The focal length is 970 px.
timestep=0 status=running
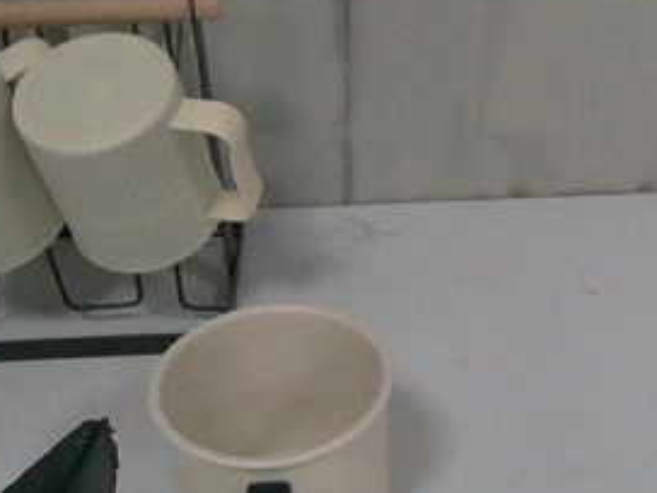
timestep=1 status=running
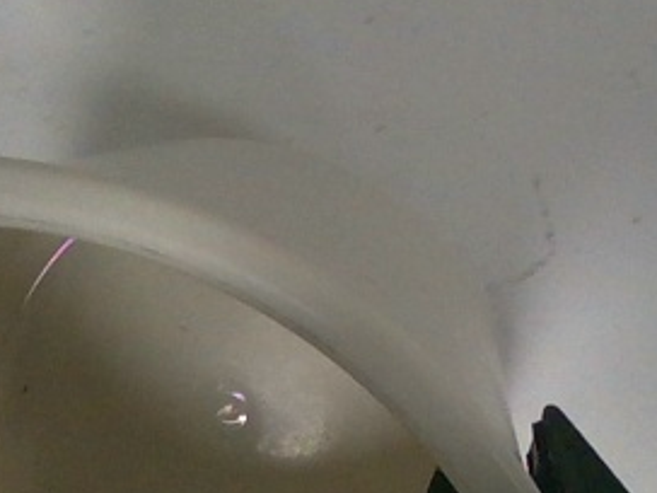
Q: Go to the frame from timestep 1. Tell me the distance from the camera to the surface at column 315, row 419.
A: I'd estimate 6.4 inches.
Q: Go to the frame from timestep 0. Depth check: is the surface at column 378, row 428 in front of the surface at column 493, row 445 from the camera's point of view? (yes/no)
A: Yes.
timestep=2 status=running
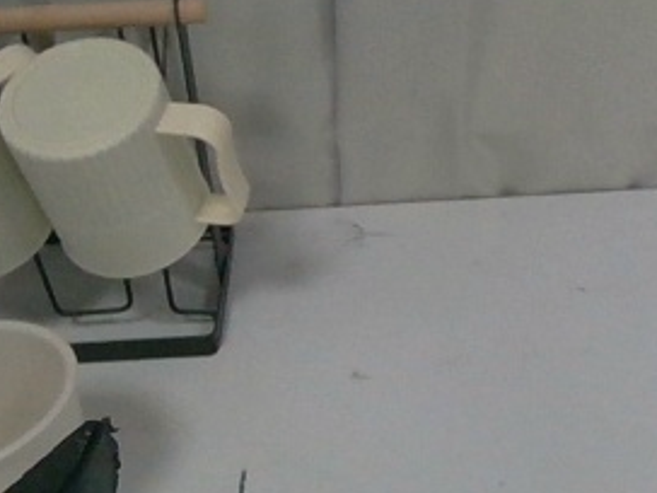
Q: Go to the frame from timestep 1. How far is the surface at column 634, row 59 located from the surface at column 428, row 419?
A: Around 4.1 inches.
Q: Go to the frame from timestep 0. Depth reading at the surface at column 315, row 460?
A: It's 13.5 inches away.
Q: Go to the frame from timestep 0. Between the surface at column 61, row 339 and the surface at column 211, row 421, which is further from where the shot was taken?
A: That's the surface at column 61, row 339.
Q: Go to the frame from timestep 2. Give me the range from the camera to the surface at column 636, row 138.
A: About 24.4 inches.
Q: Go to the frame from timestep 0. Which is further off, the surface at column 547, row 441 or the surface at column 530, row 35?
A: The surface at column 530, row 35 is further away.
